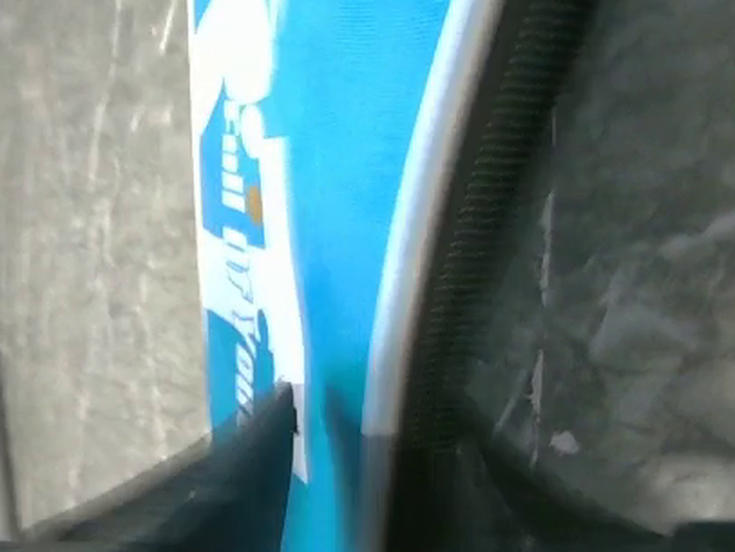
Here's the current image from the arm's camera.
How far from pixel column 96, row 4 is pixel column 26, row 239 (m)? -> approx. 0.182 metres
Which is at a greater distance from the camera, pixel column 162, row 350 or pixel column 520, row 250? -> pixel column 162, row 350
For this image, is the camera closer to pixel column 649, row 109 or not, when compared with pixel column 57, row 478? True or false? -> true
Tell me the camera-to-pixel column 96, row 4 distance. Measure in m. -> approx. 0.344 metres
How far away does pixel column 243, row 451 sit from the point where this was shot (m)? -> approx. 0.104 metres
